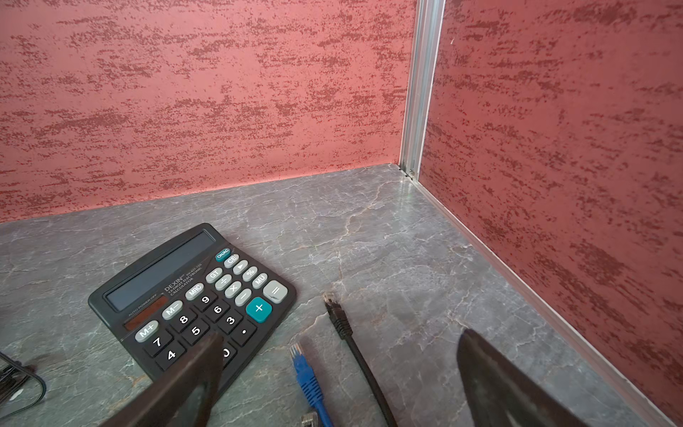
Relative to the camera, is point (515, 248) farther off than point (393, 44)? Nope
Tell me the distance from the viewpoint to point (358, 32). Reply in plain English. 39.0 centimetres or so.
distance from camera to point (547, 372)? Reply in plain English. It's 18.8 centimetres away.
What's the depth to point (213, 171)? Reply in plain English. Approximately 44.5 centimetres.
Give me the depth of point (576, 57). Reply in plain English. Approximately 22.5 centimetres.
Find the real distance, not the image one, between point (358, 32) and point (547, 372). Reply in plain English. roughly 45.6 centimetres
Measure the straight-line distance from point (393, 44) to point (133, 63). Reply in plain English. Looks like 39.9 centimetres.
